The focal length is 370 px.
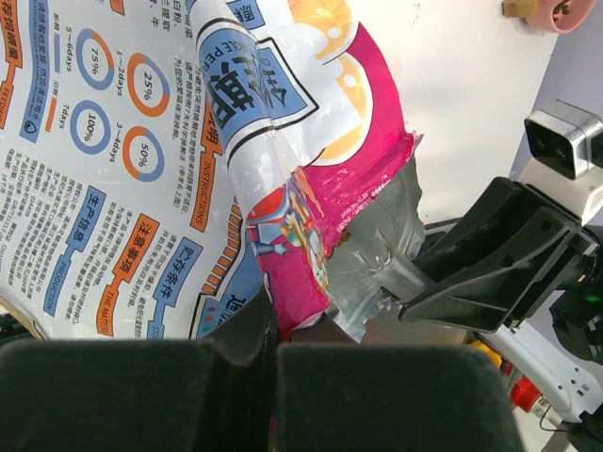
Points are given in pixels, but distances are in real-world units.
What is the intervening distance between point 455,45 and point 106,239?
53.1 centimetres

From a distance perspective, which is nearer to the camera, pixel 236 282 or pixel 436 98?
pixel 236 282

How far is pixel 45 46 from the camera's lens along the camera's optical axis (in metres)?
0.18

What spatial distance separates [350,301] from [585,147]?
7.03 inches

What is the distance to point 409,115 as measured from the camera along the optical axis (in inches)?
20.93

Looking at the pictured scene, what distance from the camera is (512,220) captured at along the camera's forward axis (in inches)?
10.77

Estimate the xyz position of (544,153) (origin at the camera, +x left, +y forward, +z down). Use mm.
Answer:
(-170, 258, -55)

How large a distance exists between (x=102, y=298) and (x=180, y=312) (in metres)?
0.04

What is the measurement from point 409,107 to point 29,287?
489mm

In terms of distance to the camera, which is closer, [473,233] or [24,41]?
[24,41]

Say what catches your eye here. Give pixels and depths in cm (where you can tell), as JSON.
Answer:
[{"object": "bag", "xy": [320, 216]}, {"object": "handle", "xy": [396, 275], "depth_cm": 26.1}]

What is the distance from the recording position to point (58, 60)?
17.6 centimetres

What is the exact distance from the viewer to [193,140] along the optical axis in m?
0.16

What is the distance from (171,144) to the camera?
16.7cm

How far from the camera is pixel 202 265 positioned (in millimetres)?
166

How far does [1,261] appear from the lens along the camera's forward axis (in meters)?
0.20

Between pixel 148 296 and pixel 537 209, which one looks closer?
pixel 148 296

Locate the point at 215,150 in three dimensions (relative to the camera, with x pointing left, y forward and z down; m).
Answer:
(0.038, 0.160, -0.035)
